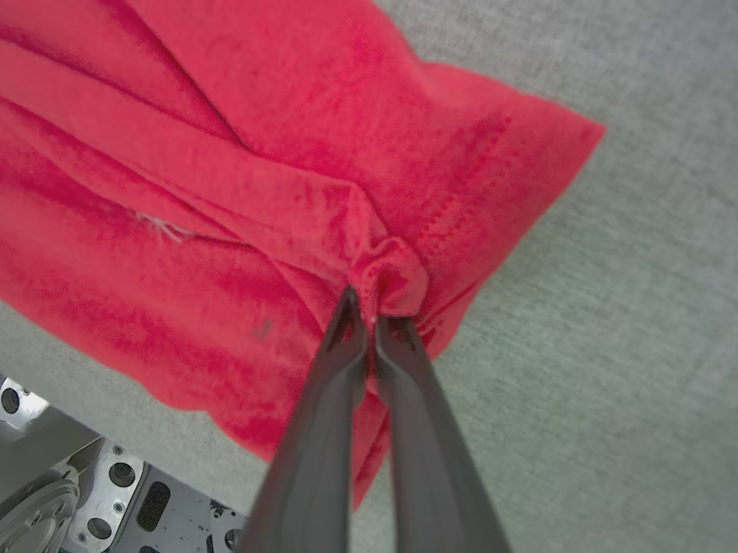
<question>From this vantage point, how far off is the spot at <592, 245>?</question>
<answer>I'd estimate 96 mm.</answer>
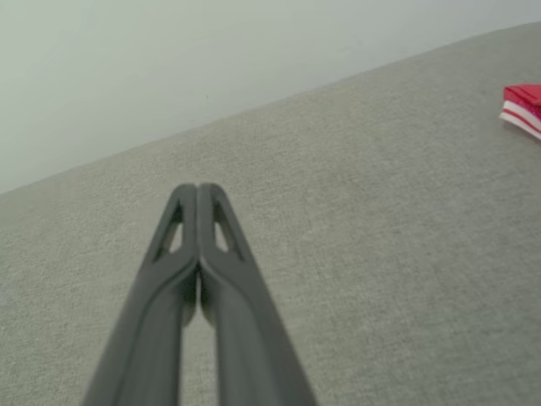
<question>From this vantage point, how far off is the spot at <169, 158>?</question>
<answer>I'd estimate 420 mm.</answer>
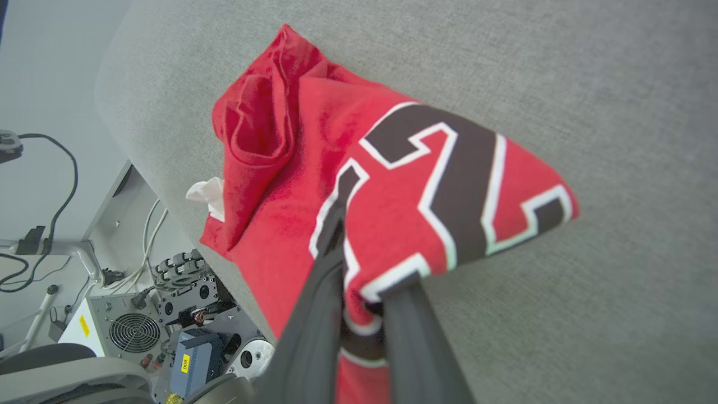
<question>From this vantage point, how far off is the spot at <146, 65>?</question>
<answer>I'd estimate 322 mm.</answer>
